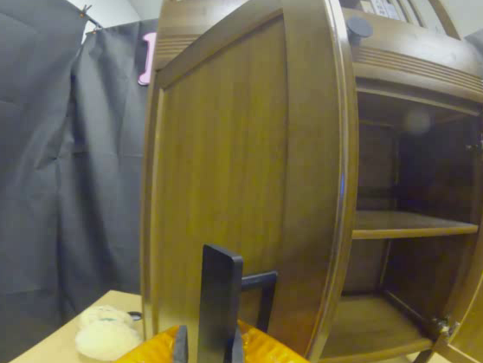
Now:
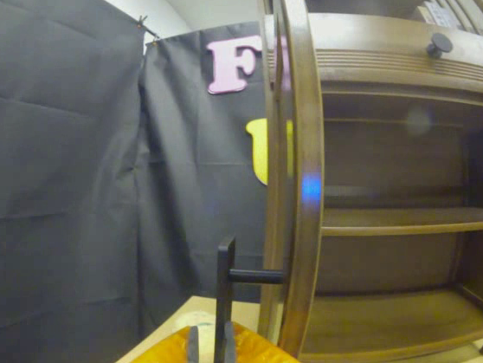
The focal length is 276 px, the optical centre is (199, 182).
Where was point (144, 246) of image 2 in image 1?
[64, 238]
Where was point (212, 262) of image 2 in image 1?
[132, 256]
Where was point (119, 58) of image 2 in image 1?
[55, 47]
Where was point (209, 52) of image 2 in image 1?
[144, 43]
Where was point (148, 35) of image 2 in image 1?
[90, 25]
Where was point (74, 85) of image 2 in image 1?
[4, 71]
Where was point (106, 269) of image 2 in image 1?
[24, 261]
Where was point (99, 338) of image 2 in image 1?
[21, 330]
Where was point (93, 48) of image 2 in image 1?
[30, 35]
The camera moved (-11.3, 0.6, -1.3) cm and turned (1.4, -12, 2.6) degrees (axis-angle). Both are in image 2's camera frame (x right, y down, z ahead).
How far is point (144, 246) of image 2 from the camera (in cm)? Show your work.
Match in image 1: (64, 238)
Lens distortion: too large to triangulate
Depth by eye ≈ 150.5 cm
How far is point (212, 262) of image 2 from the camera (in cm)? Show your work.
Match in image 1: (132, 256)
Lens distortion: too large to triangulate
Depth by eye ≈ 146.6 cm
